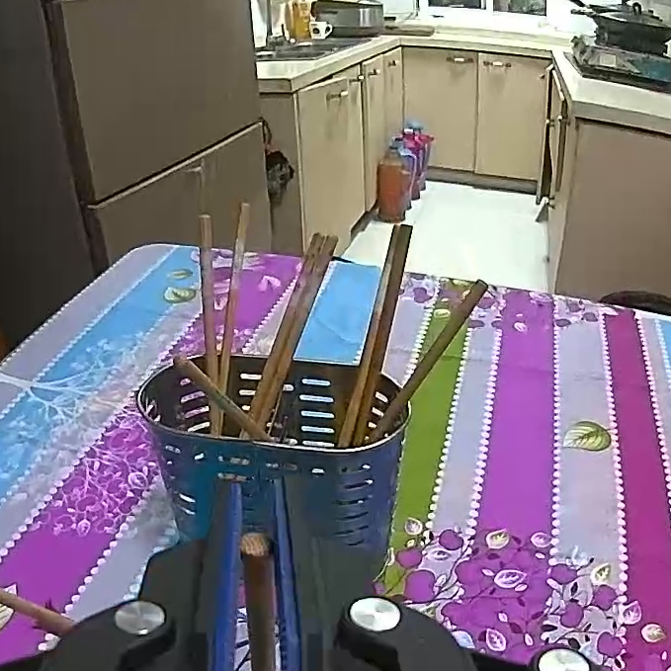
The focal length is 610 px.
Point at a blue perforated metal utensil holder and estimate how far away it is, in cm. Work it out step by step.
Pixel: (344, 492)
Endpoints: (152, 436), (399, 473)
Size in the image = √((399 − 152)² + (473 − 436)²) = 250 px
Real size ≈ 14.0 cm
Distance from the camera = focal length × real size / size in the image = 610 × 14.0 / 250 = 34.2 cm
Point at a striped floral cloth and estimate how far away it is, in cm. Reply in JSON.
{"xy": [575, 496], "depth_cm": 42.5}
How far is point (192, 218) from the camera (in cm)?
118.7
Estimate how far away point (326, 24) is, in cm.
268.3
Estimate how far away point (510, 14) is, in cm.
286.5
